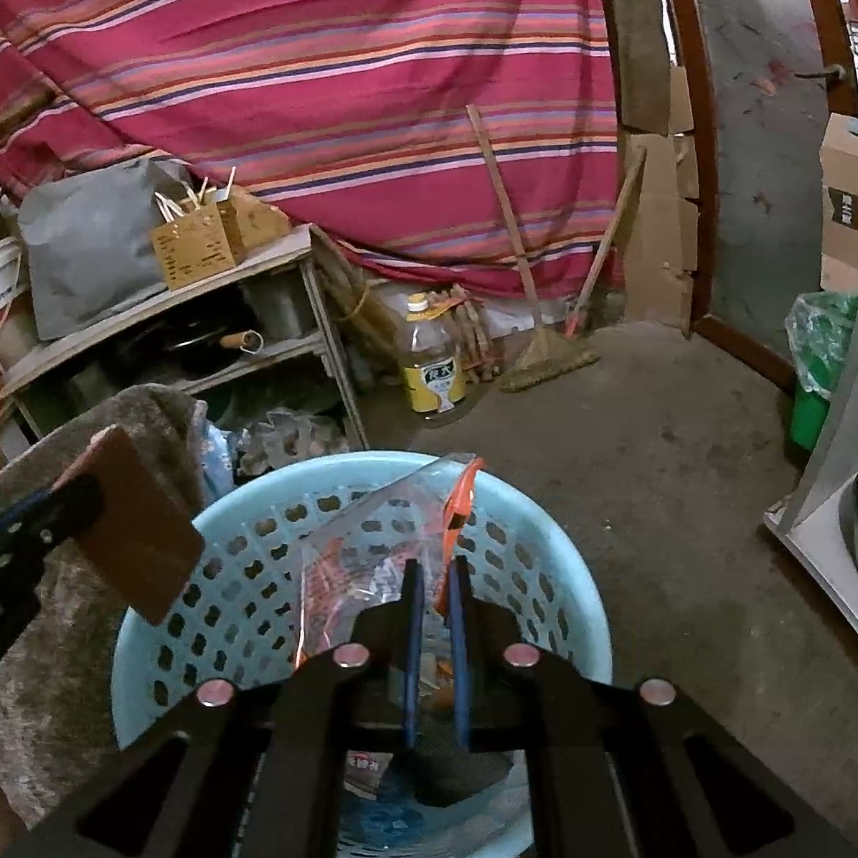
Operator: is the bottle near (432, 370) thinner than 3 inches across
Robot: nope
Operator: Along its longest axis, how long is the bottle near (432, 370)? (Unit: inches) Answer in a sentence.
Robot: The longest side of the bottle near (432, 370) is approximately 13.1 inches.
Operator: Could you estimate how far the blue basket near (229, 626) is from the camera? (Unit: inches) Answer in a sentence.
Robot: The camera sees the blue basket near (229, 626) at a depth of 10.5 inches.
